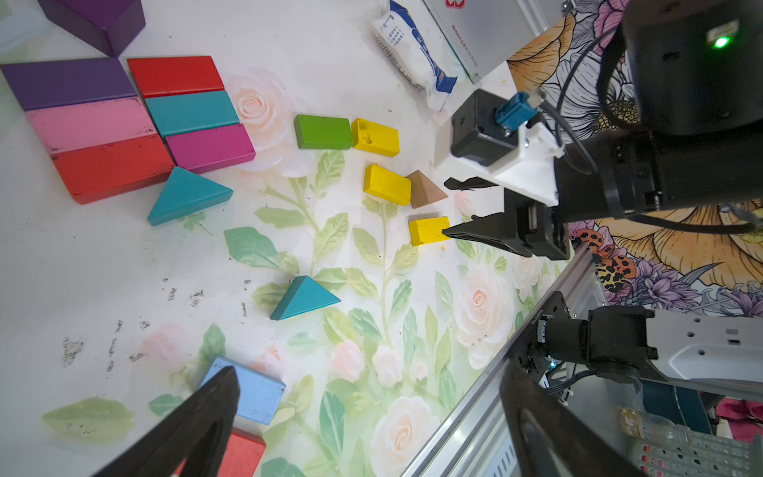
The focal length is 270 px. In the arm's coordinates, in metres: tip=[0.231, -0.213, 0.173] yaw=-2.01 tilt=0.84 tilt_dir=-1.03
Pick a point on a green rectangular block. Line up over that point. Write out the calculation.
Green rectangular block: pixel (322, 133)
Going straight down, the gripper lands at: (271, 327)
Gap right in the picture ≈ 0.037 m
Gap up in the picture ≈ 0.182 m
Picture right, in the arm's axes = (cos(yaw), sin(yaw)) = (cos(-2.01), sin(-2.01)) = (-0.425, -0.905)
Picture up, in the arm's axes = (-sin(yaw), cos(yaw)) = (0.905, -0.425)
Move = gap right * picture right + gap up * picture up = 0.037 * (-0.425, -0.905) + 0.182 * (0.905, -0.425) = (0.149, -0.111) m
Goal = tip + move = (0.231, -0.213) + (0.149, -0.111) = (0.380, -0.324) m
Distance to move = sqrt(0.149^2 + (-0.111)^2) = 0.186 m
Lined up before moving (within 0.02 m)? 0.186 >= 0.02, so no
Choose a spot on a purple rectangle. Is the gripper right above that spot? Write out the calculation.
Purple rectangle: pixel (72, 86)
Going straight down, the gripper lands at: (271, 327)
Gap right in the picture ≈ -0.144 m
Gap up in the picture ≈ 0.159 m
Picture right, in the arm's axes = (cos(yaw), sin(yaw)) = (cos(-2.01), sin(-2.01)) = (-0.425, -0.905)
Picture up, in the arm's axes = (-sin(yaw), cos(yaw)) = (0.905, -0.425)
Move = gap right * picture right + gap up * picture up = -0.144 * (-0.425, -0.905) + 0.159 * (0.905, -0.425) = (0.205, 0.063) m
Goal = tip + move = (0.231, -0.213) + (0.205, 0.063) = (0.436, -0.150) m
Distance to move = sqrt(0.205^2 + 0.063^2) = 0.214 m
Lined up (within 0.02 m)? 0.214 >= 0.02, so no
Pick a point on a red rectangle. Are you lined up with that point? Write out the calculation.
Red rectangle: pixel (181, 75)
Going straight down, the gripper lands at: (271, 327)
Gap right in the picture ≈ -0.086 m
Gap up in the picture ≈ 0.193 m
Picture right, in the arm's axes = (cos(yaw), sin(yaw)) = (cos(-2.01), sin(-2.01)) = (-0.425, -0.905)
Picture up, in the arm's axes = (-sin(yaw), cos(yaw)) = (0.905, -0.425)
Move = gap right * picture right + gap up * picture up = -0.086 * (-0.425, -0.905) + 0.193 * (0.905, -0.425) = (0.211, -0.004) m
Goal = tip + move = (0.231, -0.213) + (0.211, -0.004) = (0.442, -0.217) m
Distance to move = sqrt(0.211^2 + (-0.004)^2) = 0.211 m
Lined up (within 0.02 m)? 0.211 >= 0.02, so no
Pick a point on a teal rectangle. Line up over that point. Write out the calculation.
Teal rectangle: pixel (181, 113)
Going straight down, the gripper lands at: (271, 327)
Gap right in the picture ≈ -0.082 m
Gap up in the picture ≈ 0.161 m
Picture right, in the arm's axes = (cos(yaw), sin(yaw)) = (cos(-2.01), sin(-2.01)) = (-0.425, -0.905)
Picture up, in the arm's axes = (-sin(yaw), cos(yaw)) = (0.905, -0.425)
Move = gap right * picture right + gap up * picture up = -0.082 * (-0.425, -0.905) + 0.161 * (0.905, -0.425) = (0.181, 0.006) m
Goal = tip + move = (0.231, -0.213) + (0.181, 0.006) = (0.412, -0.207) m
Distance to move = sqrt(0.181^2 + 0.006^2) = 0.181 m
Lined up before moving (within 0.02 m)? 0.181 >= 0.02, so no
